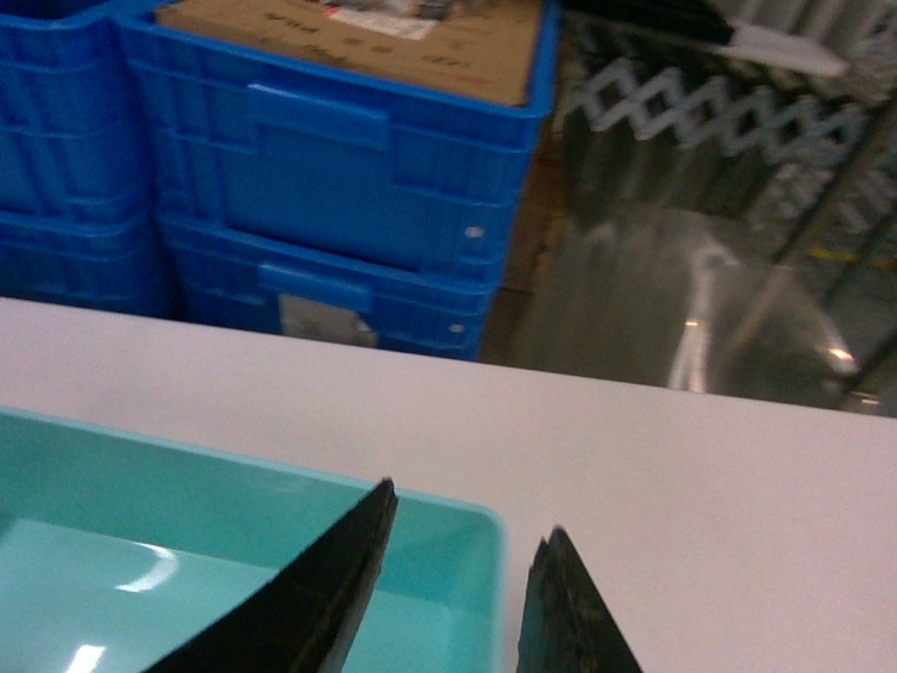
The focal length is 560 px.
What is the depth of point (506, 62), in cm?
46.1
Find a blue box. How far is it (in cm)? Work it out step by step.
Location: (290, 150)
Edges: (157, 151), (535, 141)
Size in the image = sqrt((535 - 157)^2 + (151 - 141)^2) = 378 px
Real size ≈ 29.3 cm
Distance from the camera = focal length * real size / size in the image = 560 * 29.3 / 378 = 43.4 cm
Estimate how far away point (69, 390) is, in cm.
41.1
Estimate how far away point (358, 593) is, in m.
0.08
